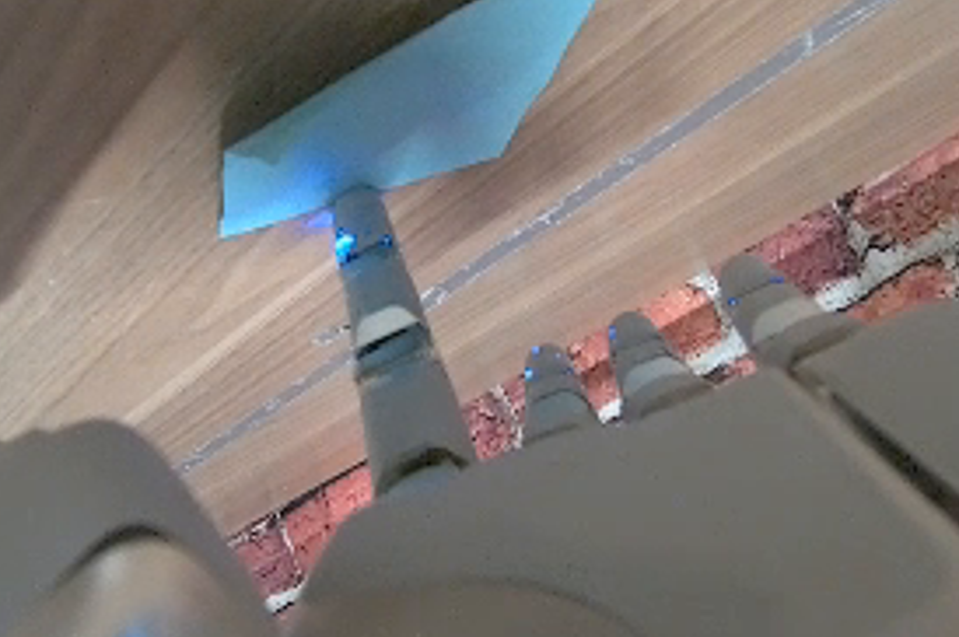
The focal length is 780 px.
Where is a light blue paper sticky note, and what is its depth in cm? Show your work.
Pixel: (414, 120)
Endpoints: (222, 232), (584, 20)
Apparent size = √((584 - 222)² + (232 - 20)²) = 420 px
Real size ≈ 9.2 cm
Depth = focal length · real size / apparent size = 780 · 9.2 / 420 = 17.1 cm
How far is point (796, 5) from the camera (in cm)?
20.3
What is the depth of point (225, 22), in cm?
12.4
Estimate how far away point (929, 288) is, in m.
0.426
